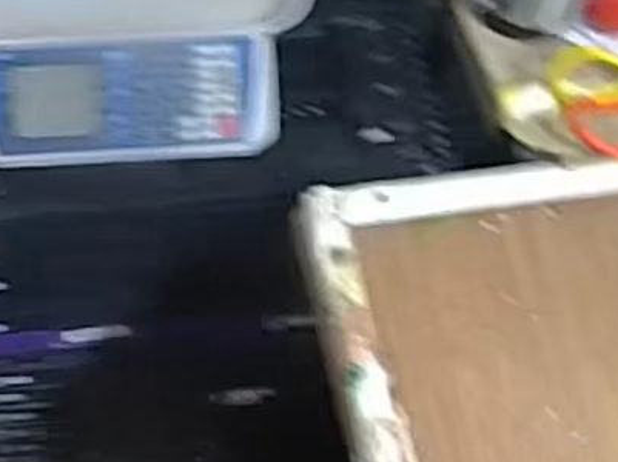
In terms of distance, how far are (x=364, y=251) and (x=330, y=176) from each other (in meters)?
0.107

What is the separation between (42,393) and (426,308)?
17.50 inches

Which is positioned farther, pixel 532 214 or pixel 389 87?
pixel 389 87

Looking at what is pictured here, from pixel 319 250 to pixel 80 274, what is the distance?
28.9 centimetres

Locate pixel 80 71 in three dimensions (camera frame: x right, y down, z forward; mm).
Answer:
(-167, -117, 733)

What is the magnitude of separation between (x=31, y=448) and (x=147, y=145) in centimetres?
47.2

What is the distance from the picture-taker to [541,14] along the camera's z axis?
829mm

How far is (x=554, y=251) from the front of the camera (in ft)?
2.497

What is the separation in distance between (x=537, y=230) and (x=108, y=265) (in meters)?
0.382

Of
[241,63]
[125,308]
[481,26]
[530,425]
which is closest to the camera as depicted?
[530,425]

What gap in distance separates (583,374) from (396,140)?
9.36 inches

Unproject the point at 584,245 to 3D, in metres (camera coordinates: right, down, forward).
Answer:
(0.201, 0.010, 0.767)

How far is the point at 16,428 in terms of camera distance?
1.045 meters

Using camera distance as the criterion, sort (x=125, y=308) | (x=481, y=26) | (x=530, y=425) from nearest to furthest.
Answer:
(x=530, y=425) < (x=481, y=26) < (x=125, y=308)

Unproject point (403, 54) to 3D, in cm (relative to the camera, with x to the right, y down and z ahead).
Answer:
(7.9, -14.9, 86.6)

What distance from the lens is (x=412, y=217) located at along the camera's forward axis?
73.9cm

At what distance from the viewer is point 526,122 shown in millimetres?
790

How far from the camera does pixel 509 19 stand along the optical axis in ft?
2.724

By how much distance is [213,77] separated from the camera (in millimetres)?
763

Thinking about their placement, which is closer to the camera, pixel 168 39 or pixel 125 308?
pixel 168 39

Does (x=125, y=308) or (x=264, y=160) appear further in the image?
(x=125, y=308)

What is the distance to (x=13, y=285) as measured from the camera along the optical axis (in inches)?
35.15

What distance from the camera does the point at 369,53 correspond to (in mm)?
880
